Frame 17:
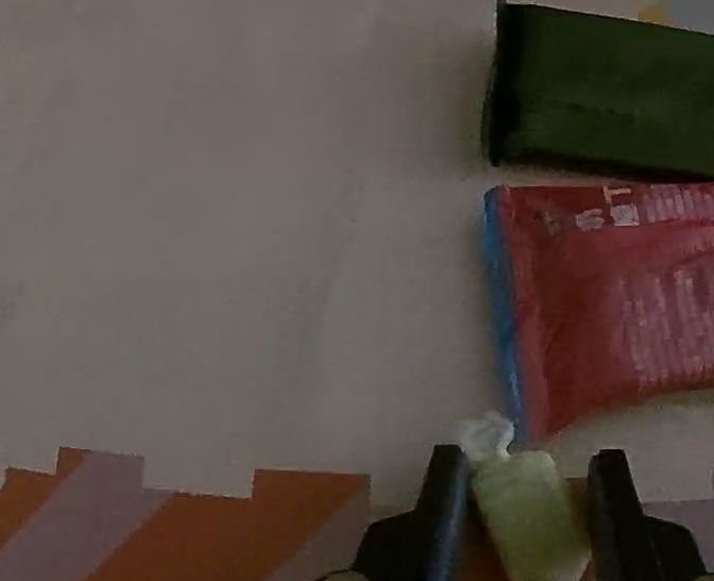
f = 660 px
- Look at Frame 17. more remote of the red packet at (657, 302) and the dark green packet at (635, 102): the dark green packet
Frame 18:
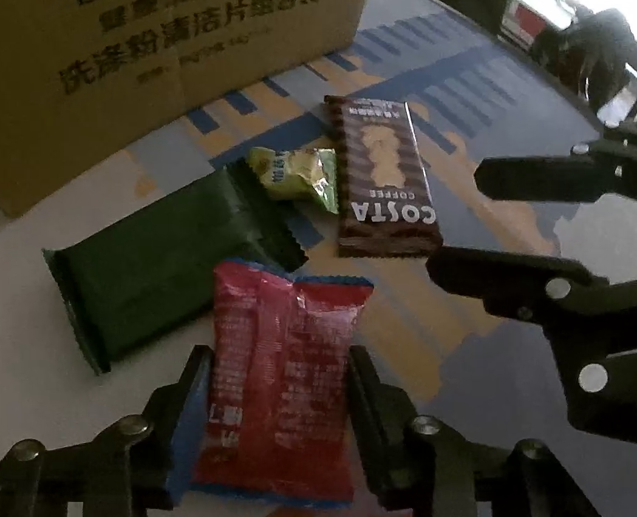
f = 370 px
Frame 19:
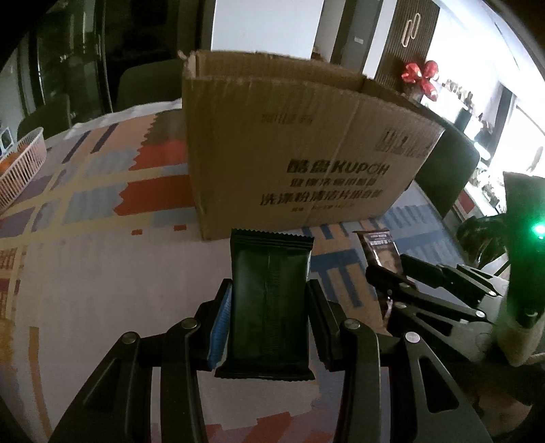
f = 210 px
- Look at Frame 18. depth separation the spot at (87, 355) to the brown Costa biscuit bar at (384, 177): 0.06 meters
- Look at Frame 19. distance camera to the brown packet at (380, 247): 0.18 meters
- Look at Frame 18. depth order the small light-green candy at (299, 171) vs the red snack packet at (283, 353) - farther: the small light-green candy
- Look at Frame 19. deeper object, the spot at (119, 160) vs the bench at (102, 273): the spot at (119, 160)
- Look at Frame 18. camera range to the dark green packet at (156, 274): 0.12 meters
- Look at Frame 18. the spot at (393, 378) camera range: 0.13 meters
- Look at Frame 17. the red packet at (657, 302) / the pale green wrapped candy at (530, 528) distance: 0.05 meters
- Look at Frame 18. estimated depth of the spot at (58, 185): 0.14 meters
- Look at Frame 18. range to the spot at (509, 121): 0.21 meters
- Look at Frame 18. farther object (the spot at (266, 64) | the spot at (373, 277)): the spot at (266, 64)
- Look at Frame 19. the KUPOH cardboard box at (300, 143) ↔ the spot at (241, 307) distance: 0.11 meters
